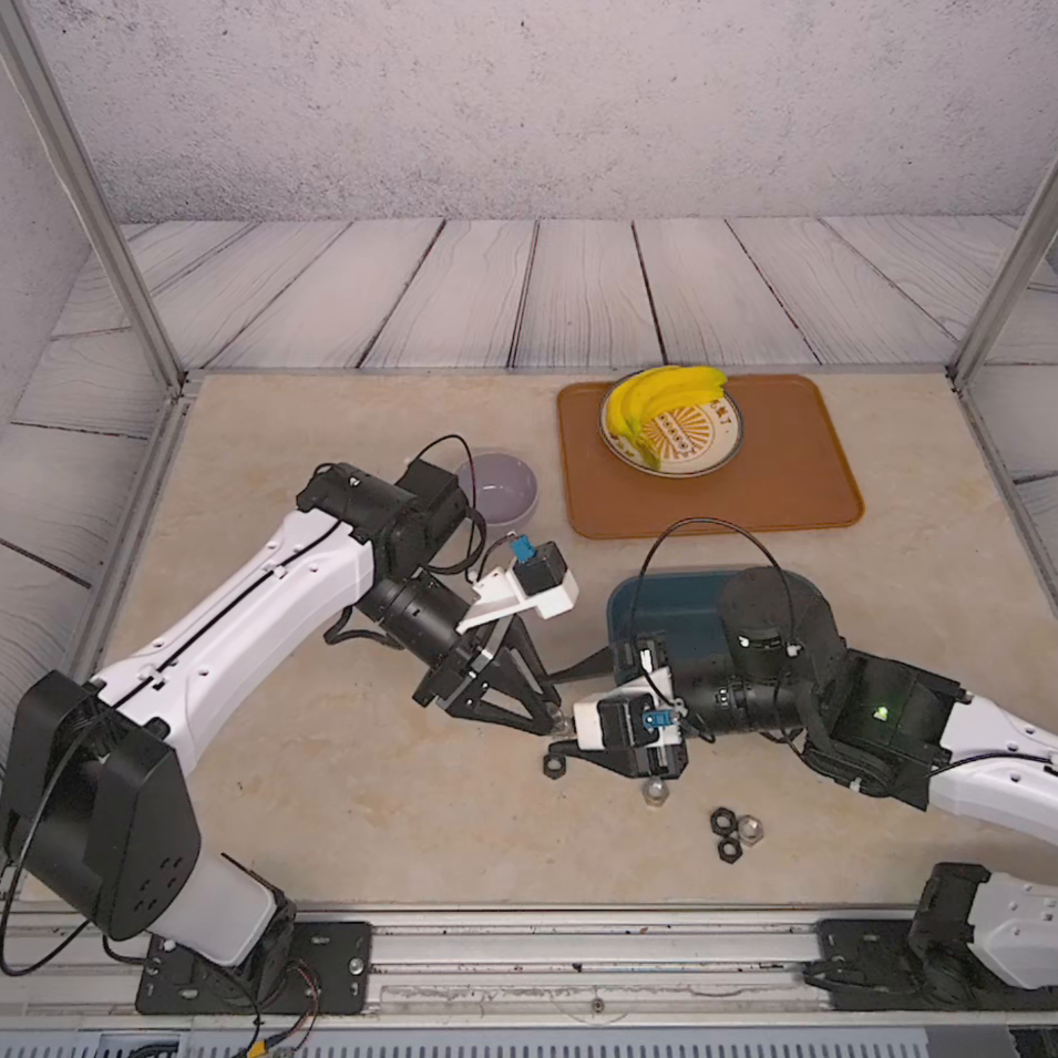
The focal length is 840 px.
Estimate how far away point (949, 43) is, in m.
0.911
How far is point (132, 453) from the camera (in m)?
1.171
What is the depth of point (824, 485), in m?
1.104
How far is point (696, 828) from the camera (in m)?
0.826
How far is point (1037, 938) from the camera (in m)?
0.584
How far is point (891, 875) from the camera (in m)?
0.805
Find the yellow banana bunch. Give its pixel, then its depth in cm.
(635, 399), 111.7 cm
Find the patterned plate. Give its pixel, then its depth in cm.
(677, 423), 116.0 cm
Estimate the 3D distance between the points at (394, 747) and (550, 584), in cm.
38.1
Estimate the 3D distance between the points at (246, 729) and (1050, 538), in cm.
101.7
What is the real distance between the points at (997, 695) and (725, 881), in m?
0.375
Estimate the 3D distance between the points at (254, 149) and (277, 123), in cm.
4.5
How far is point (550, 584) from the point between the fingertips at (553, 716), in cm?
11.8
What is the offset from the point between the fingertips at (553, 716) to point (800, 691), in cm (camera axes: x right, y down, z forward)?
15.7, -5.3, -11.1
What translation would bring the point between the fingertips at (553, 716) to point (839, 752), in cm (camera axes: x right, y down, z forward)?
18.0, -1.7, -11.9
